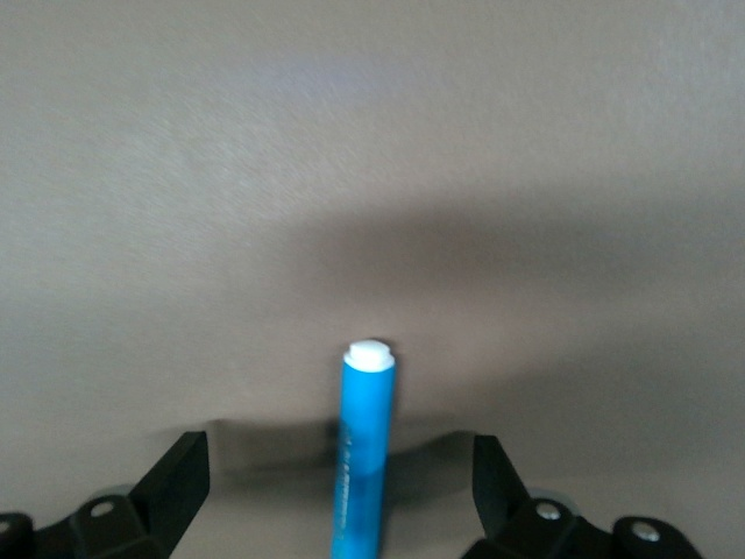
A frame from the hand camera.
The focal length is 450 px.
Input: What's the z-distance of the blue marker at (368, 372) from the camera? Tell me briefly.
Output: Looks like 140 millimeters.
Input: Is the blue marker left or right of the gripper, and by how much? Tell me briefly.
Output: Looks like 8 millimeters right.
